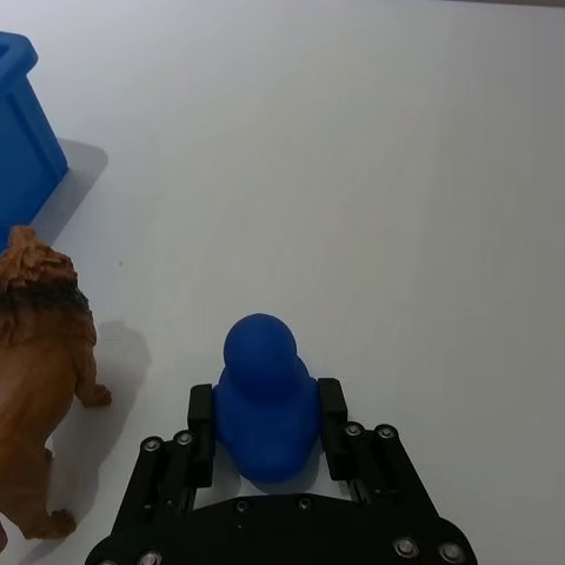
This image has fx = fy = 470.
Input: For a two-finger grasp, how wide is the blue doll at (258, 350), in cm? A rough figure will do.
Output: 4 centimetres wide.
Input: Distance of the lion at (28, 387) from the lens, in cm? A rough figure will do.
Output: Approximately 14 centimetres.
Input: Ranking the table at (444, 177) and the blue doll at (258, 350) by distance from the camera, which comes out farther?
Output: The table lies farther out.
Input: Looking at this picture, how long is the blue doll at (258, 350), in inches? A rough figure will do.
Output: It measures roughly 2 inches.
